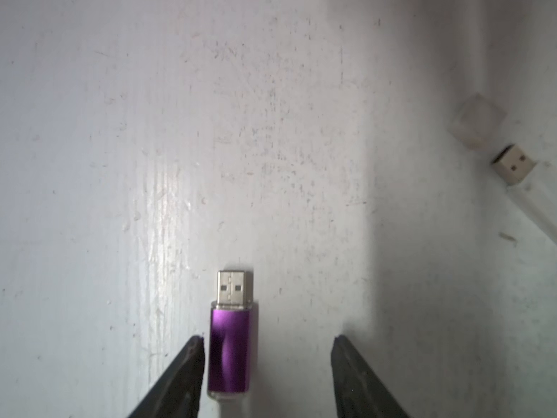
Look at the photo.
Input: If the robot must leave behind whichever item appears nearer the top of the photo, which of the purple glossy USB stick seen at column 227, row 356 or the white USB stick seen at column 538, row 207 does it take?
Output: the purple glossy USB stick
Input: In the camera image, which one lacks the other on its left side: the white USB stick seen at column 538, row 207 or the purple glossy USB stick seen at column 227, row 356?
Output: the purple glossy USB stick
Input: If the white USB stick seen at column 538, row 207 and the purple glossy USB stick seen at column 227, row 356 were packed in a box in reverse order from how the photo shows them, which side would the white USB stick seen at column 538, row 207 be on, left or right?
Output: left
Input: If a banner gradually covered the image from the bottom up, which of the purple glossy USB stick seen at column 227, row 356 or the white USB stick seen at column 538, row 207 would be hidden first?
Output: the purple glossy USB stick
